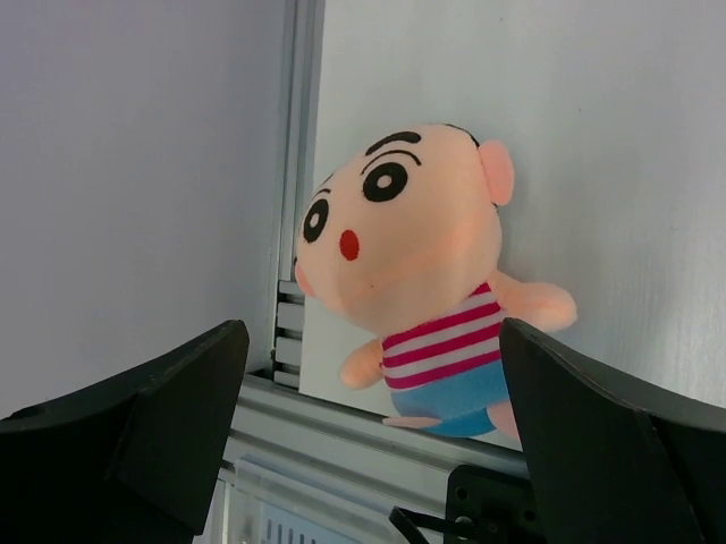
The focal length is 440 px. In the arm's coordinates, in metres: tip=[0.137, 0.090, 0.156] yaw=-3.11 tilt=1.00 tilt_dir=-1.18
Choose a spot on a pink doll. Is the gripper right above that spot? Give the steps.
Pink doll: at (399, 244)
Where the gripper would land: (448, 317)
Error right in the picture ≈ -0.013 m
Error up in the picture ≈ 0.034 m
Picture right, in the arm's axes = (cos(yaw), sin(yaw)) = (cos(-3.11), sin(-3.11)) = (-1.000, -0.032)
Picture up, in the arm's axes = (-sin(yaw), cos(yaw)) = (0.032, -1.000)
Move = error right × picture right + error up × picture up = -0.013 × (-1.000, -0.032) + 0.034 × (0.032, -1.000) = (0.014, -0.034) m
New position = tip + move = (0.137, 0.090) + (0.014, -0.034) = (0.151, 0.056) m
Length of the move = √(0.014² + (-0.034)²) = 0.037 m
Lined up (within 0.02 m)? 0.037 ≥ 0.02, so no
